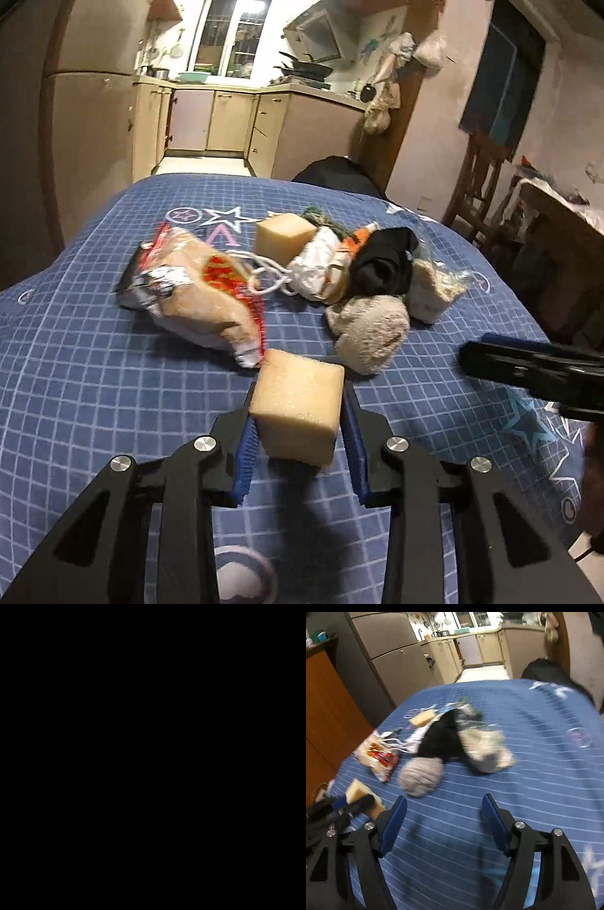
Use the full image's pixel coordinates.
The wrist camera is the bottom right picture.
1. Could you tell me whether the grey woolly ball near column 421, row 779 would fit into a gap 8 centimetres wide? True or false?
True.
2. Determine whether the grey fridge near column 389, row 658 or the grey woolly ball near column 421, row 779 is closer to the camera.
The grey woolly ball is in front.
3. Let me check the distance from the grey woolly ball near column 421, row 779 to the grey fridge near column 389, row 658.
That's roughly 91.6 centimetres.
